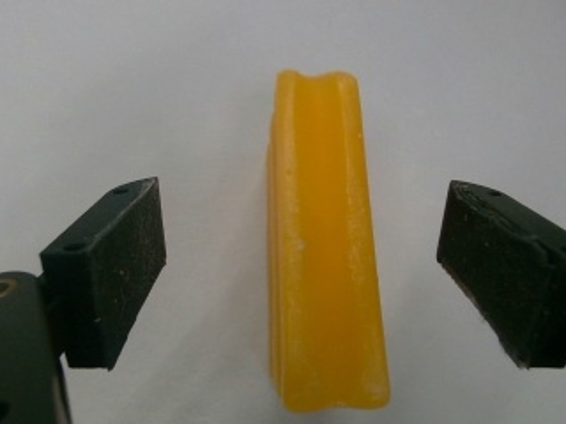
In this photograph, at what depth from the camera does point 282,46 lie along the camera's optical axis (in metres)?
0.210

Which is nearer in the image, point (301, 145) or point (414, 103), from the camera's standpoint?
point (301, 145)

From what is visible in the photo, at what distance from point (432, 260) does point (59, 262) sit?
0.161 meters

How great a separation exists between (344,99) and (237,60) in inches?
3.88

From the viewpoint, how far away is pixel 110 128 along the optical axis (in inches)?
7.45

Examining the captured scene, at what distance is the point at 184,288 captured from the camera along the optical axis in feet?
0.560

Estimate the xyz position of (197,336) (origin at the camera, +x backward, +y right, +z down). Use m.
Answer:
(-0.165, -0.037, 0.054)

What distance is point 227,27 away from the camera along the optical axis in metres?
0.210

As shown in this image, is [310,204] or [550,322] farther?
[310,204]

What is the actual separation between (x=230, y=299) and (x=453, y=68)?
176mm

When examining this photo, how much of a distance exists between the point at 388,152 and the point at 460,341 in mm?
96

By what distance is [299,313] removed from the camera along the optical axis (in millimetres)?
107

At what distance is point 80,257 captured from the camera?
0.230 ft

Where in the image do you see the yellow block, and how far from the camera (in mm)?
(324,246), 113 mm

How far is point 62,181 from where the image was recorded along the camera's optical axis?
0.180 m

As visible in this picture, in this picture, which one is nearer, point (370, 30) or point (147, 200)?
point (147, 200)

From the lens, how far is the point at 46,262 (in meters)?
0.070

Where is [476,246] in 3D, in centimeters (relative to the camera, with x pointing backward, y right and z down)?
(-9.1, 4.6, 0.8)
